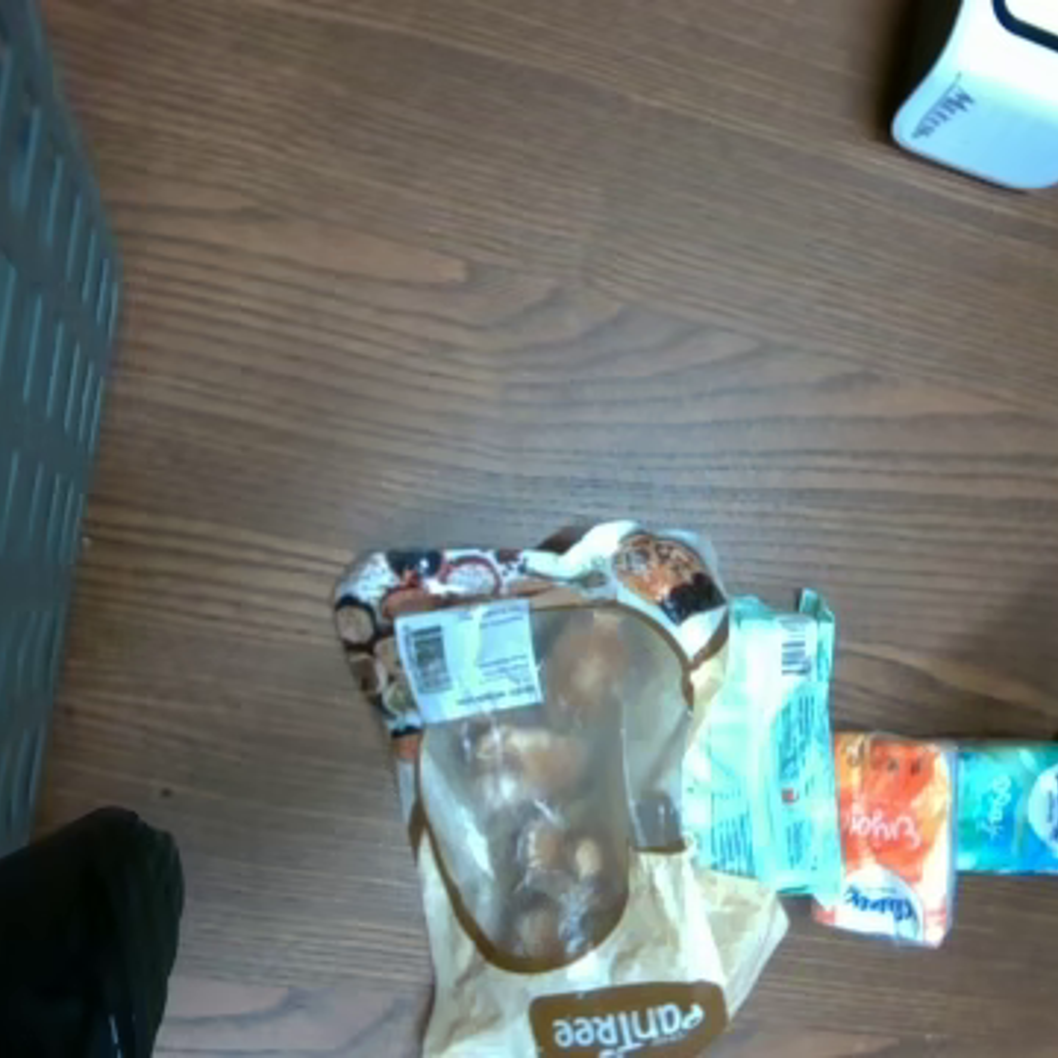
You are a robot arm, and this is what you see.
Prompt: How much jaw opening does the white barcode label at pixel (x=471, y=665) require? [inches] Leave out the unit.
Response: 1.9

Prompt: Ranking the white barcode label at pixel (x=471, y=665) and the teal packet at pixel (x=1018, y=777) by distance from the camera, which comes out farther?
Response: teal packet

